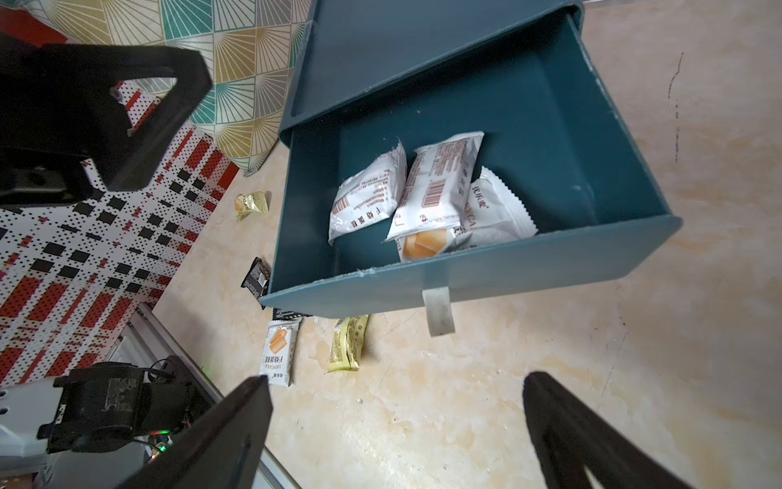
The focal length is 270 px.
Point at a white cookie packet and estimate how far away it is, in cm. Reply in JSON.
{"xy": [283, 330], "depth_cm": 39.9}
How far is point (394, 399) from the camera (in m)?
0.311
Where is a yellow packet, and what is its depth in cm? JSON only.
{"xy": [348, 328], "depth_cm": 33.3}
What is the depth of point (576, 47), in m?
0.136
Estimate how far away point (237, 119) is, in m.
0.548
